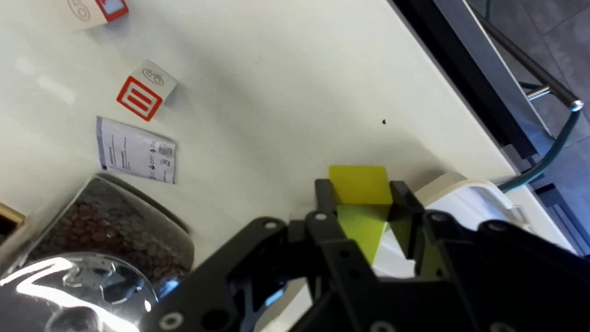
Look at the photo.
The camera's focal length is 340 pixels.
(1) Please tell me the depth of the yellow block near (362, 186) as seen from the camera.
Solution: About 0.167 meters
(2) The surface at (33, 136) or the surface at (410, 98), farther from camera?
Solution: The surface at (33, 136)
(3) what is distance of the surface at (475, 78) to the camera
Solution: About 0.299 meters
